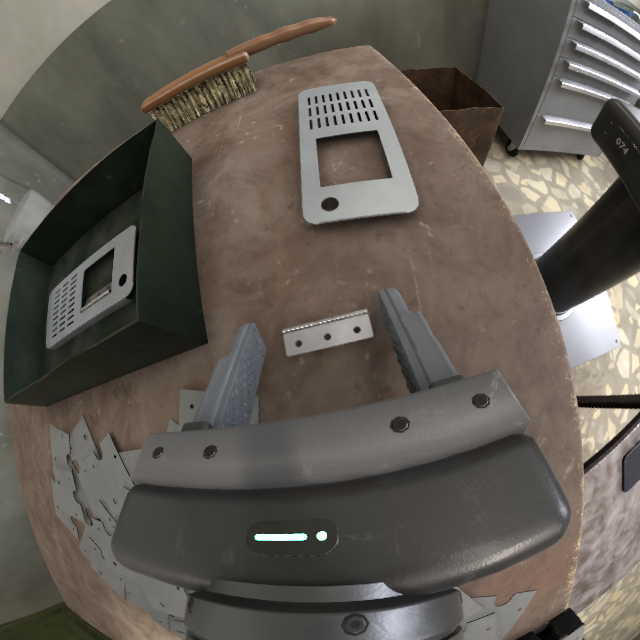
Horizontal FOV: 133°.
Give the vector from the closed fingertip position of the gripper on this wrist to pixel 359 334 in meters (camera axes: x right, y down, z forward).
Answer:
(0.025, 0.008, 0.013)

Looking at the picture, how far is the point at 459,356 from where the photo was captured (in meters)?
0.156

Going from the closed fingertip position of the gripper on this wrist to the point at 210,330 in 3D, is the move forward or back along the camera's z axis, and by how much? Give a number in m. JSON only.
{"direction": "forward", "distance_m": 0.039}

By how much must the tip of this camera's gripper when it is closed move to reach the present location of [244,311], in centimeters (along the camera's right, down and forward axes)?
(-5.3, -0.7, 3.7)

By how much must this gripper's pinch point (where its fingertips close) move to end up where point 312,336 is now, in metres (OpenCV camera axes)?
(-0.004, 0.010, 0.019)

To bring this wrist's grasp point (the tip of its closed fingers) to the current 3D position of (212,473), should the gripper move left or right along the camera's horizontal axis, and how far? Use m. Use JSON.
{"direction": "left", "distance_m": 0.027}

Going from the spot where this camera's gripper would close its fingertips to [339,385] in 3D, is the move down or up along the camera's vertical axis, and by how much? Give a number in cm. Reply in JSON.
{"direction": "down", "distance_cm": 4.0}

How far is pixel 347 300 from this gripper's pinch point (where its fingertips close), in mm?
33

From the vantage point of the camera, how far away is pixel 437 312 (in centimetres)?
16.5

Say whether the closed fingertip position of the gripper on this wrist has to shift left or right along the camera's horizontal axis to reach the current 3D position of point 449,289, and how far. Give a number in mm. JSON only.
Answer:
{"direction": "right", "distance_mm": 86}

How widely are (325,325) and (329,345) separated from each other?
0.043ft

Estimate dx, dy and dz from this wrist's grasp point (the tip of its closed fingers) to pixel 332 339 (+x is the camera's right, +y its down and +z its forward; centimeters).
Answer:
(0.8, 1.1, 1.6)

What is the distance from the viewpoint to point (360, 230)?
0.189m

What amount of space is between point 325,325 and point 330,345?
1.3 centimetres

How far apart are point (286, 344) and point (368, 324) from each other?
0.176 feet

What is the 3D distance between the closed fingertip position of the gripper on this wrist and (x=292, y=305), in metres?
0.037

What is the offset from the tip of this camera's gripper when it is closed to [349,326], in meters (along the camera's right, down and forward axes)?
(0.019, 0.003, 0.016)

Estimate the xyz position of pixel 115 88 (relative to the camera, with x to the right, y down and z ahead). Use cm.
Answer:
(-90.2, -102.1, 65.5)

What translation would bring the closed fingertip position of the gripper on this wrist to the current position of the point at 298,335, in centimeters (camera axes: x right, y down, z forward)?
(-1.3, 0.9, 2.1)

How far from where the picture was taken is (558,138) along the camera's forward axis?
28.61 inches
